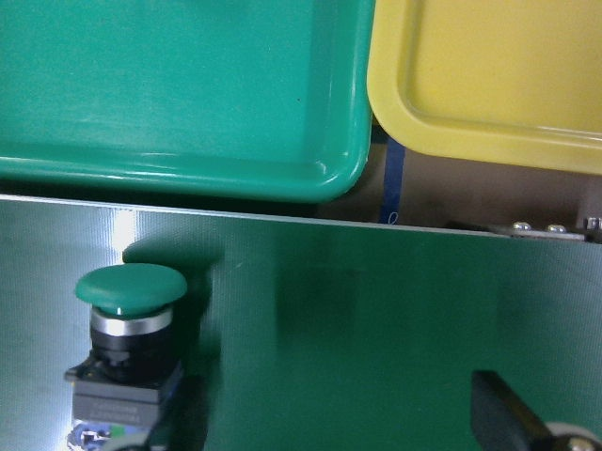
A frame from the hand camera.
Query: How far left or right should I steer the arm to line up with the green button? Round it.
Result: 7 centimeters to the left
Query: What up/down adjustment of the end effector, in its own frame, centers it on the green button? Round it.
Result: 4 centimeters up
